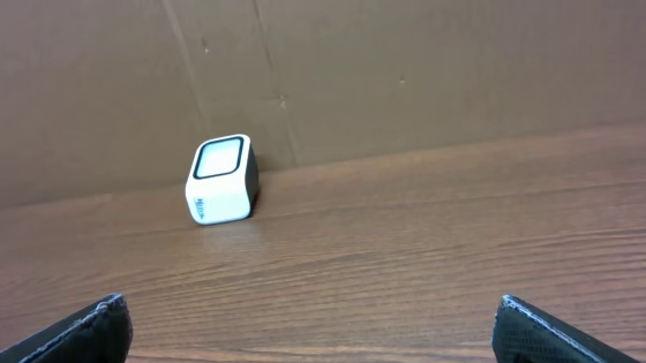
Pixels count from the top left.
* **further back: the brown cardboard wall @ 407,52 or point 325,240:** brown cardboard wall @ 407,52
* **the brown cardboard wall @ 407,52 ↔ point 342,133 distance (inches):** 6.4
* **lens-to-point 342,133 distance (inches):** 24.7
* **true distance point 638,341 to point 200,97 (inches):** 24.5
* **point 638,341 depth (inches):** 10.3
